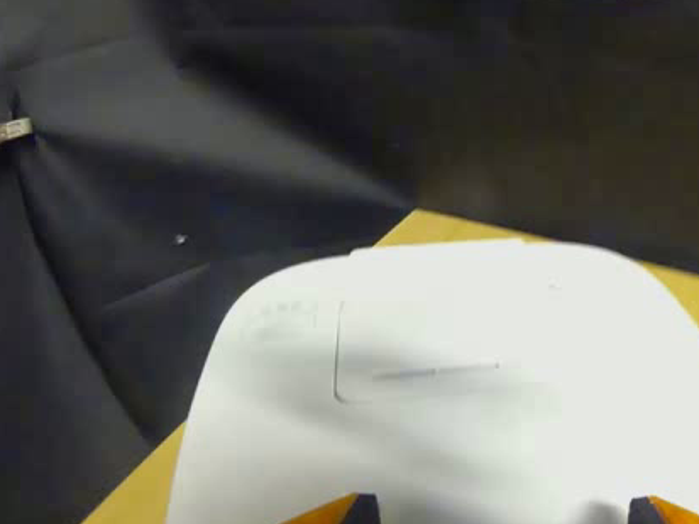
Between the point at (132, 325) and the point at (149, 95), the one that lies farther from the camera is the point at (132, 325).
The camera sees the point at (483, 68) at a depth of 17.1 inches.
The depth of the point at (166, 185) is 25.8 inches.
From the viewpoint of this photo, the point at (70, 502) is 26.6 inches away.
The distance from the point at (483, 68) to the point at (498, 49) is 1.1 inches.
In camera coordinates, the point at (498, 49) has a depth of 16.2 inches.
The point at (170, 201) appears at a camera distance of 26.3 inches.
